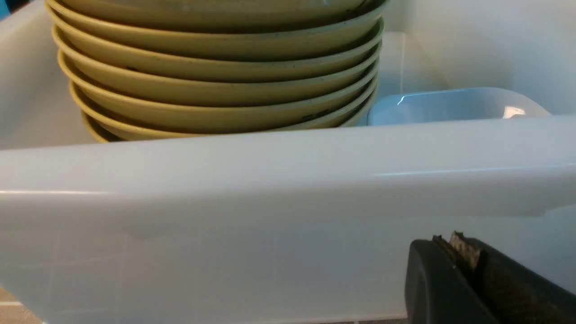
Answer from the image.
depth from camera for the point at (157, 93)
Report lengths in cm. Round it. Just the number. 20
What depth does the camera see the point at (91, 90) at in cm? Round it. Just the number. 21
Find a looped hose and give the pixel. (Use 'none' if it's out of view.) none
